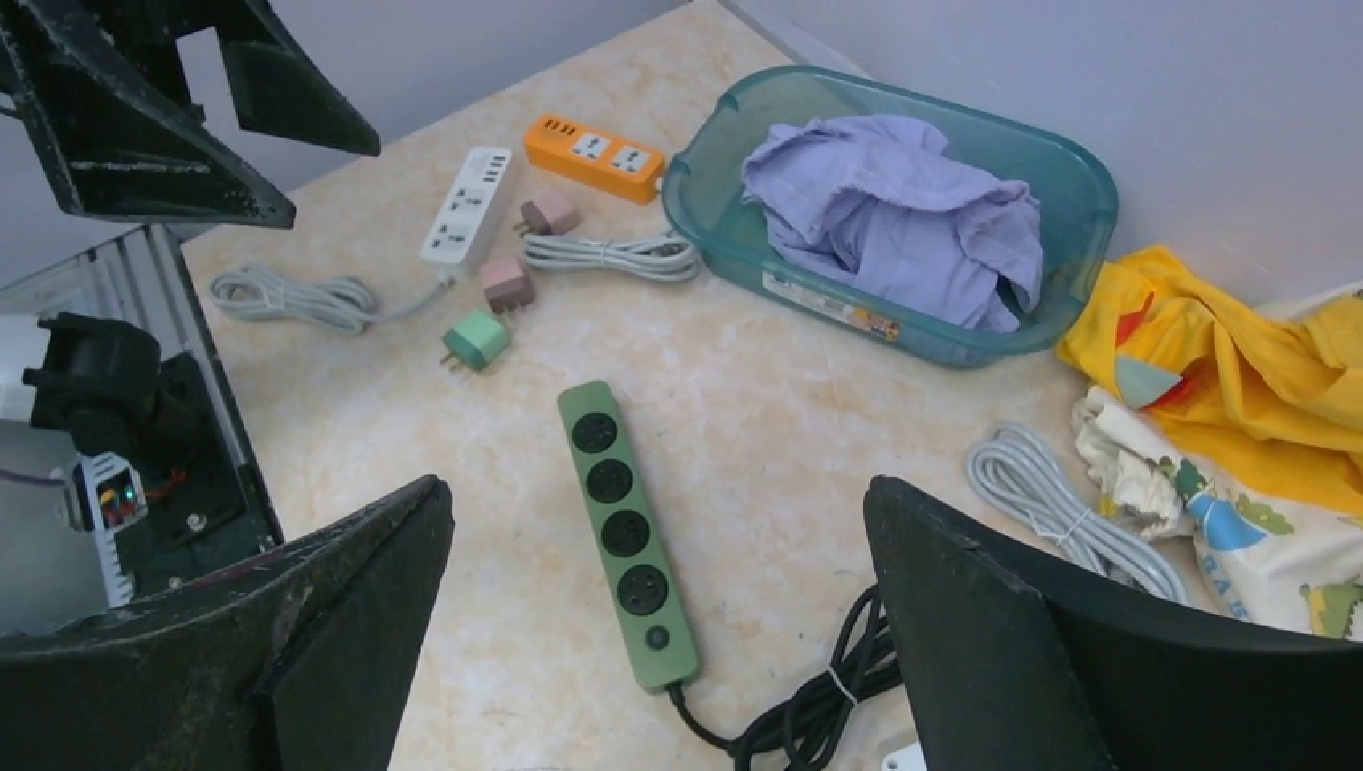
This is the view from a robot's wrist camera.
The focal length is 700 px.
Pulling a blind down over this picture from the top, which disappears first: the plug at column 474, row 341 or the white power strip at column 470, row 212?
The white power strip.
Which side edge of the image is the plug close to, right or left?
Left.
